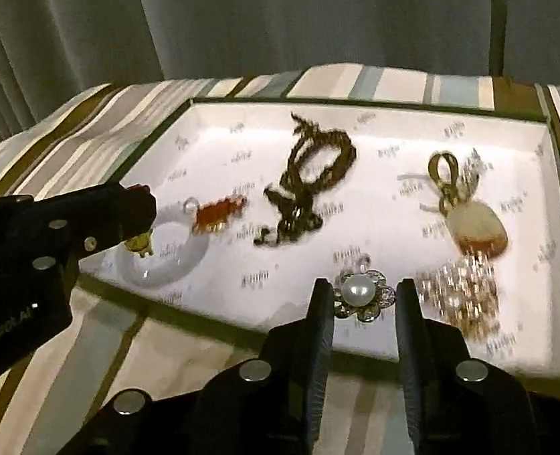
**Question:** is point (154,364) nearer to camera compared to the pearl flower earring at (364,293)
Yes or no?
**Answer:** No

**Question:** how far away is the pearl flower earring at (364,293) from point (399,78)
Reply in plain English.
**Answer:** The segment joining point (399,78) and the pearl flower earring at (364,293) has a length of 354 mm.

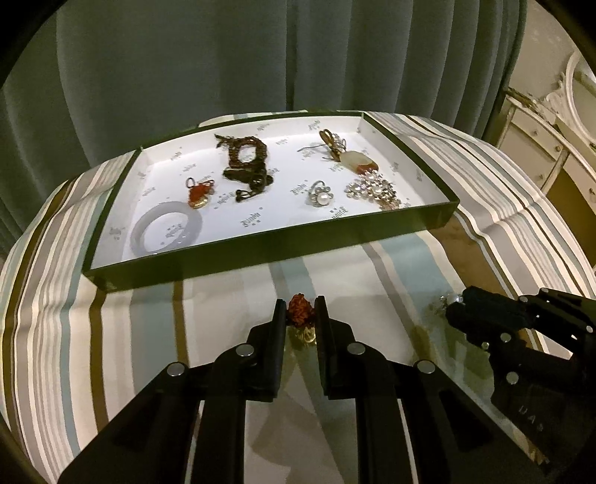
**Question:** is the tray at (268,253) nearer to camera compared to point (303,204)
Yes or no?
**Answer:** Yes

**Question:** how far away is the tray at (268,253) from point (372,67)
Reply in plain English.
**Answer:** The segment joining point (372,67) and the tray at (268,253) has a length of 783 mm.

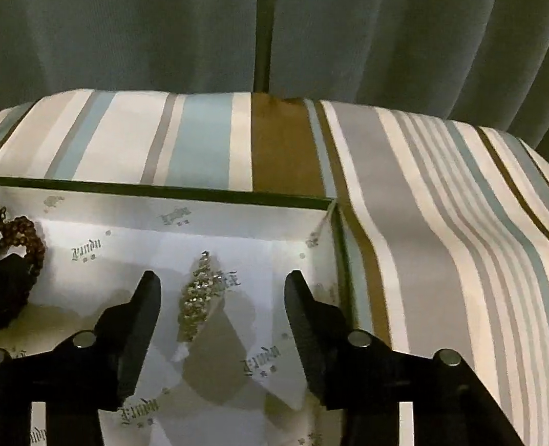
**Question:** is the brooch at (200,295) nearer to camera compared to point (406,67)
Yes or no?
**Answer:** Yes

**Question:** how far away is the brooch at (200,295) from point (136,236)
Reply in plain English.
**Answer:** The segment joining point (136,236) and the brooch at (200,295) has a length of 49 mm.

